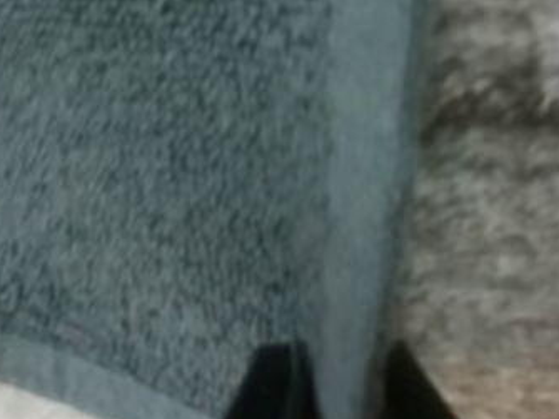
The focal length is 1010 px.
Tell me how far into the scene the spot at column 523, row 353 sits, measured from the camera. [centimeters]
approx. 12.4 cm
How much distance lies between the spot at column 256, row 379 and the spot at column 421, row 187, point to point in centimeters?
approx. 3.2 cm
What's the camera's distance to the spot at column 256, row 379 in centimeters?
approx. 8.8 cm
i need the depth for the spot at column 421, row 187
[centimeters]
approx. 11.0 cm
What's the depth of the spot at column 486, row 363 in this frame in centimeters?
approx. 12.8 cm
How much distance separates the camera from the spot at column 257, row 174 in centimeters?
approx. 13.0 cm
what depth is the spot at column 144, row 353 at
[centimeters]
approx. 15.9 cm
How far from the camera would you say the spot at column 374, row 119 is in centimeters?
approx. 11.0 cm
